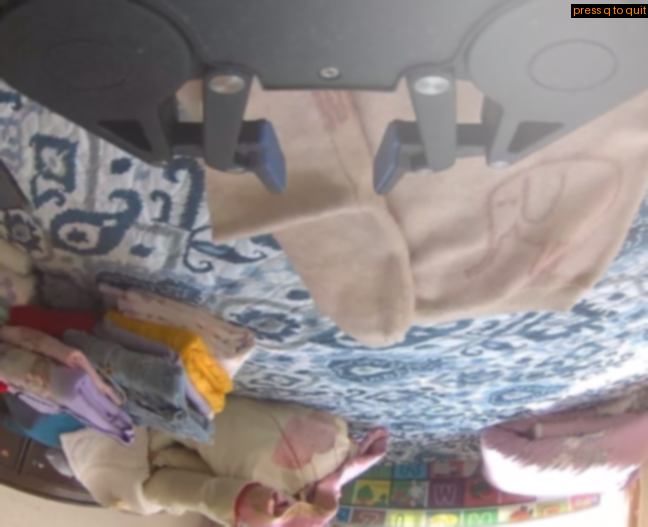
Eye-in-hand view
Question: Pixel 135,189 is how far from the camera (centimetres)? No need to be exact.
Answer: Around 29 cm.

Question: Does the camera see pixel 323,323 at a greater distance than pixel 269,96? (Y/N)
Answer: Y

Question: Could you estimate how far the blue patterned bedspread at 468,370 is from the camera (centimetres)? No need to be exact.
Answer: That's 56 cm.

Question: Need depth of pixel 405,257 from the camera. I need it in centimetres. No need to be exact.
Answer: The camera is 30 cm from pixel 405,257.

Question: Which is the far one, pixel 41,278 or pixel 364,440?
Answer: My answer is pixel 364,440.

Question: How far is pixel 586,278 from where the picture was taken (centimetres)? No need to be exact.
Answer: I'd estimate 29 cm.

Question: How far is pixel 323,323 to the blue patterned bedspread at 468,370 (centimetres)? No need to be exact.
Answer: Approximately 30 cm.

